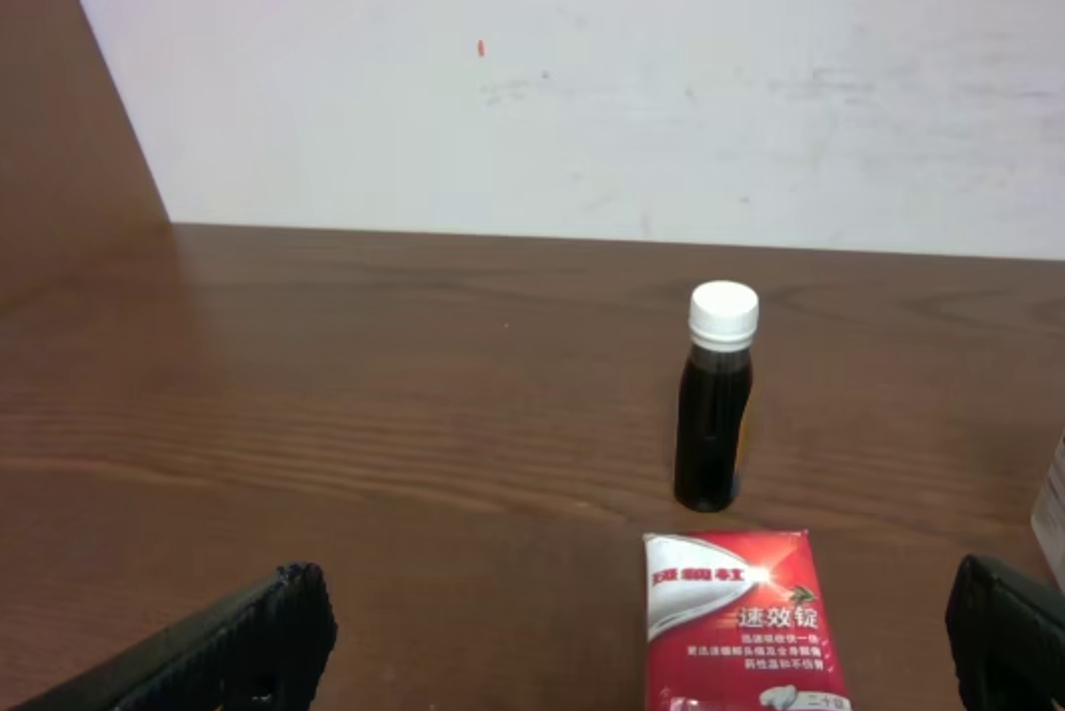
Ignoring left and right, is the red packet up or down from the white cap @ (725, 301) in the picture?
=> Down
Quick check: is the white cap @ (725, 301) more than 0.016 m wide? (yes/no)
=> Yes
